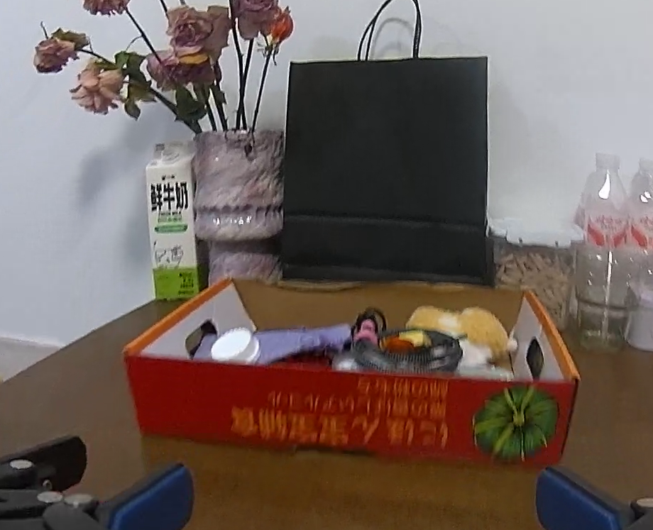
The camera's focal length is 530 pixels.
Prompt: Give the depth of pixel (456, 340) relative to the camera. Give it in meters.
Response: It's about 0.424 m away.

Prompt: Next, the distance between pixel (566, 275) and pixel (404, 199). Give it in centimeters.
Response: I'd say 21.9 cm.

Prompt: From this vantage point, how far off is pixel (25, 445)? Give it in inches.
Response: The camera is 15.0 in from pixel (25, 445).

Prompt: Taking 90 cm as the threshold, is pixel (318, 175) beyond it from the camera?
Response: no

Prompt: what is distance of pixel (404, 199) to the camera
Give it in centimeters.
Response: Pixel (404, 199) sits about 63.9 cm away.

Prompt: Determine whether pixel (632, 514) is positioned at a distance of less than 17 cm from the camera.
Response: yes

